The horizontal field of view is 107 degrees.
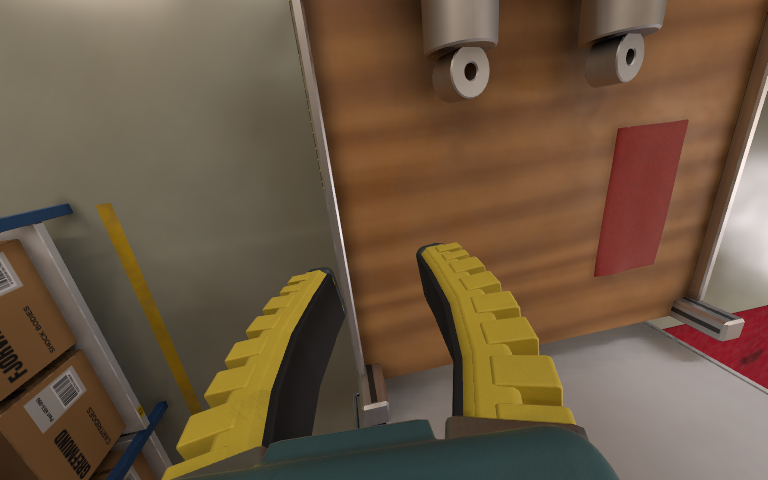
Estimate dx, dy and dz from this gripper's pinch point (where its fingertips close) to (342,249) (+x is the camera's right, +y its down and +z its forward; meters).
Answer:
(-0.040, -0.013, 0.150)

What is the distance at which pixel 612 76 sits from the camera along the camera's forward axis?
9.46 inches

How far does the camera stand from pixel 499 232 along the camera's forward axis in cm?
32.9

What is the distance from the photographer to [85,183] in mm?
965

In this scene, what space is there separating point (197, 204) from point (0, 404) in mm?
741

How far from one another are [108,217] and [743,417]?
1.554 metres

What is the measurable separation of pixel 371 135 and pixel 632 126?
0.944 feet

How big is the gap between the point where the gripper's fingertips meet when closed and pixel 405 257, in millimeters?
183

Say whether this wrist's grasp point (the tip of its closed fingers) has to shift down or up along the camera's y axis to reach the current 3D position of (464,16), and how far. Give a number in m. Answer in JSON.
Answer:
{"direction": "up", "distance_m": 0.175}

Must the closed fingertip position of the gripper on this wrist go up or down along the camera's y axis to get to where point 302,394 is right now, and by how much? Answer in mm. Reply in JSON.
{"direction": "down", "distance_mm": 26}

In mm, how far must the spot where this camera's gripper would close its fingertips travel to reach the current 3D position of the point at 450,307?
52

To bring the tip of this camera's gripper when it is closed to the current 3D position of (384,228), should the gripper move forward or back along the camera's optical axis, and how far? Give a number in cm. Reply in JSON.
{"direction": "forward", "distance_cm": 16.6}

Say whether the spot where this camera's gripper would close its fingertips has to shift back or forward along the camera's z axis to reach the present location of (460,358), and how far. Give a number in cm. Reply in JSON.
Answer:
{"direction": "back", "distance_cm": 6.6}

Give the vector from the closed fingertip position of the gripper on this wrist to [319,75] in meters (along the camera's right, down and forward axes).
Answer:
(-0.054, -0.166, 0.111)

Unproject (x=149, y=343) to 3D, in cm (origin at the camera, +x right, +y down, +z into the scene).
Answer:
(-96.7, 42.7, 118.0)

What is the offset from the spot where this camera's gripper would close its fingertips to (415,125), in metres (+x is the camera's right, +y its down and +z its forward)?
(0.033, -0.133, 0.138)

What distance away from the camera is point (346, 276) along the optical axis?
29.8 centimetres

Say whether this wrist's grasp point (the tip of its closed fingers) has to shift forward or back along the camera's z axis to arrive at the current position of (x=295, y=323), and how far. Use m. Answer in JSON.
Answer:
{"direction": "back", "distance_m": 0.036}

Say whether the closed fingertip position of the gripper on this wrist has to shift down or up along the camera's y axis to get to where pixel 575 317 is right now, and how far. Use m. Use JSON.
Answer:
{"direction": "down", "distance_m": 0.083}

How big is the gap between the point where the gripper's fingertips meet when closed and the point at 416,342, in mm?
249
